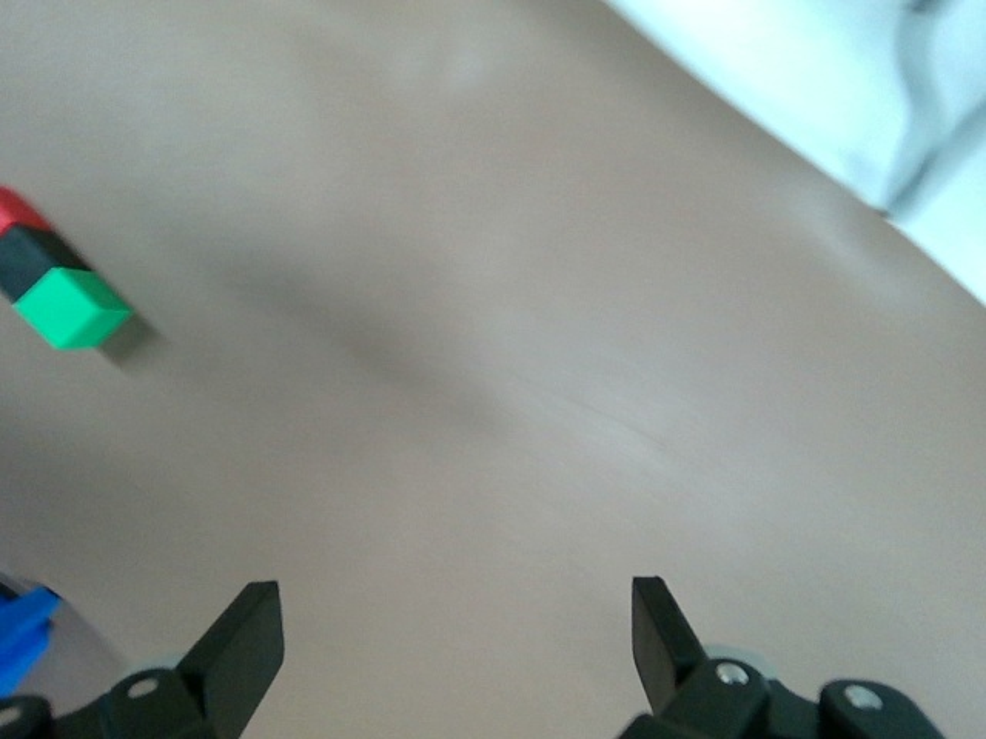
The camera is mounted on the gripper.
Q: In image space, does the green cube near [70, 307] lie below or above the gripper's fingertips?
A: The green cube near [70, 307] appears above the gripper's fingertips in the picture.
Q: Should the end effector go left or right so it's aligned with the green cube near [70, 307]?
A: The answer is left.
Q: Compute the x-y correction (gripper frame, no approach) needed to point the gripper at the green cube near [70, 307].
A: Shift 24.1 cm left and 7.6 cm up.
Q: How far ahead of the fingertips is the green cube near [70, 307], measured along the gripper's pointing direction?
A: About 20.0 cm, forward only.
